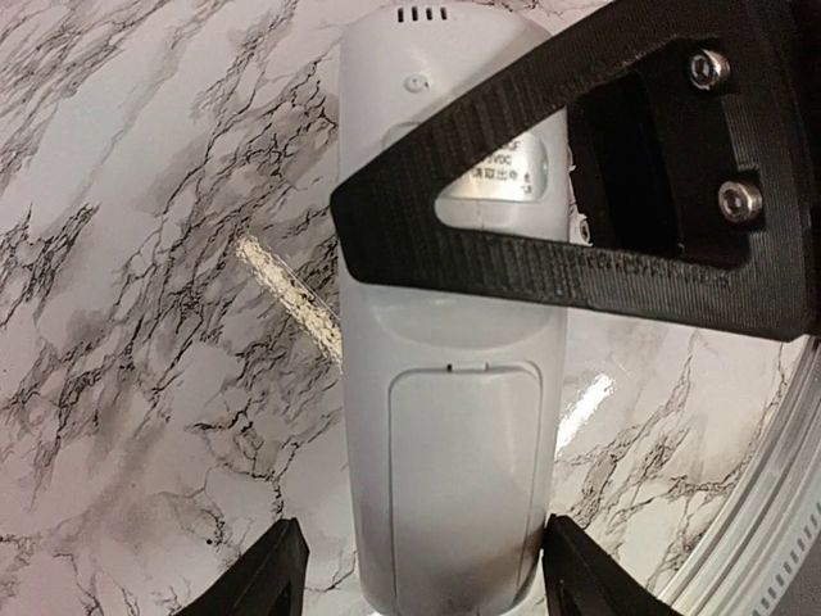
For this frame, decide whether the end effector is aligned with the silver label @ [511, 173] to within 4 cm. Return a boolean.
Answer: False
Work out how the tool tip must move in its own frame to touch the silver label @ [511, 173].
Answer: 1.4 cm right / 8.0 cm up / 0.7 cm forward
